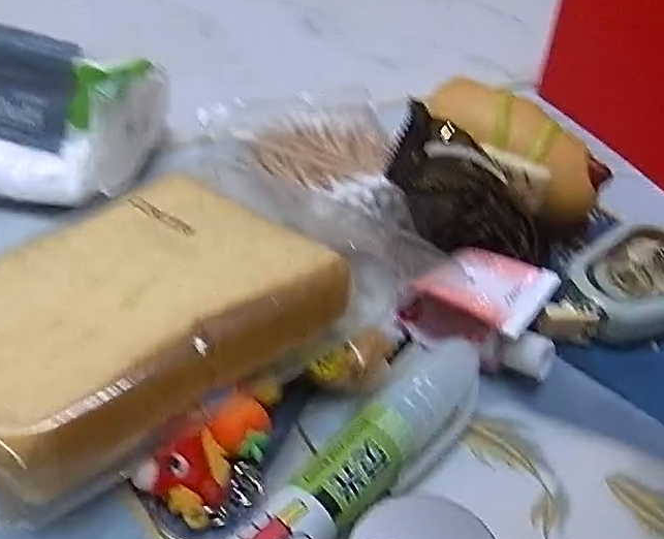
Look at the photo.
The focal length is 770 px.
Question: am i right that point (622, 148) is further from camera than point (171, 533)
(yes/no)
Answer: yes

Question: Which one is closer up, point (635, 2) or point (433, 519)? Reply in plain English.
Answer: Looks like point (433, 519).

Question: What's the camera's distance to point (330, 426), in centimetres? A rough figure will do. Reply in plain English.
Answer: Estimated at 21 cm.

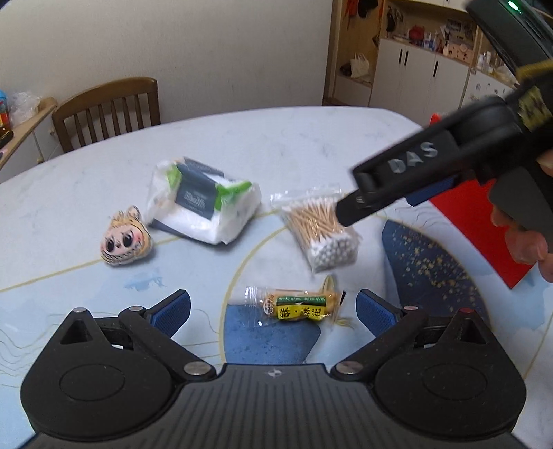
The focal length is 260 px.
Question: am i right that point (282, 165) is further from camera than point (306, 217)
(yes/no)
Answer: yes

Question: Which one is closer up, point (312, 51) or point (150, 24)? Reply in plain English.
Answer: Looks like point (150, 24).

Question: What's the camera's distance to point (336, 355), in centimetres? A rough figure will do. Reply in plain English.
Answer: Estimated at 16 cm.

